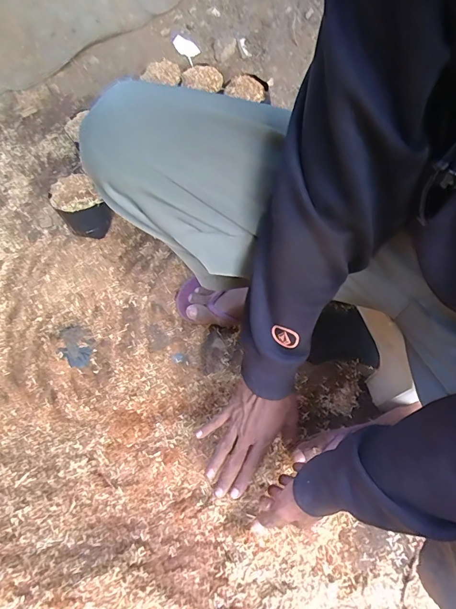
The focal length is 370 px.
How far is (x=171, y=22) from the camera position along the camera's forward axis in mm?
946

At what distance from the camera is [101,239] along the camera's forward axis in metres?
0.79

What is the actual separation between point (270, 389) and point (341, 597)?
33.8 centimetres

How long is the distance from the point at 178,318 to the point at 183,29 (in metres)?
0.76

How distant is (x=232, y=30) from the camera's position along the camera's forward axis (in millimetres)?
919

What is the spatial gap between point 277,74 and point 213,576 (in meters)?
1.00

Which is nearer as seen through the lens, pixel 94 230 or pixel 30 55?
pixel 94 230

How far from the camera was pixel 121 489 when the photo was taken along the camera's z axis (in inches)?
22.94

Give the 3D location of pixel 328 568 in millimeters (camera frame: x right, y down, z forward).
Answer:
(152, 397, 564)

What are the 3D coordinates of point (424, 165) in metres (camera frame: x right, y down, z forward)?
(0.131, -0.093, 0.251)

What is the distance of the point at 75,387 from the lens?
685mm

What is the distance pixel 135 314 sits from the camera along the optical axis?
2.406 ft

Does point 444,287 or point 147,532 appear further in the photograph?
point 147,532

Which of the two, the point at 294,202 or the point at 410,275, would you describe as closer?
the point at 294,202

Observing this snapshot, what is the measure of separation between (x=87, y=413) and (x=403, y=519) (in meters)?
0.52

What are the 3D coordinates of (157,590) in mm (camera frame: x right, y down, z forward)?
(-86, 350, 460)

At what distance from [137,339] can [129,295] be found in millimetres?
93

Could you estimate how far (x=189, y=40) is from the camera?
0.93 meters

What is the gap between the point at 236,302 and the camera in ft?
2.22

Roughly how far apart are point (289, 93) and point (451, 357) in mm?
788

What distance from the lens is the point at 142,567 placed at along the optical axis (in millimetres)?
486

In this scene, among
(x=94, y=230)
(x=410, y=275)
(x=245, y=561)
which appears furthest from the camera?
(x=94, y=230)

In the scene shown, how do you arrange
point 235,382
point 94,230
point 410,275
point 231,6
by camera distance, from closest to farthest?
point 410,275
point 235,382
point 94,230
point 231,6
